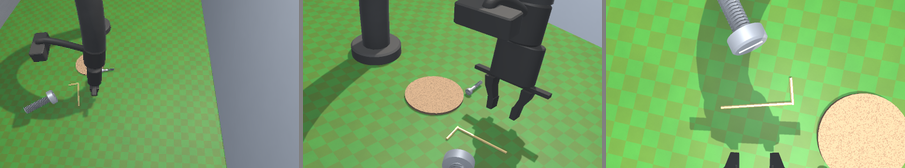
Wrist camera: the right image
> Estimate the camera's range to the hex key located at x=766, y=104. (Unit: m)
I'd estimate 0.17 m.
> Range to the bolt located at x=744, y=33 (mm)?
Roughly 137 mm from the viewpoint.
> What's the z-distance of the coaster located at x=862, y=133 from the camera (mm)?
It's about 163 mm away.
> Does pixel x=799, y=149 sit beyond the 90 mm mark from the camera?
yep
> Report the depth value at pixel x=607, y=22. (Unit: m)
0.18 m.
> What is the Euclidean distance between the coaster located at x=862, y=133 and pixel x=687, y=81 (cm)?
Estimated: 19 cm.
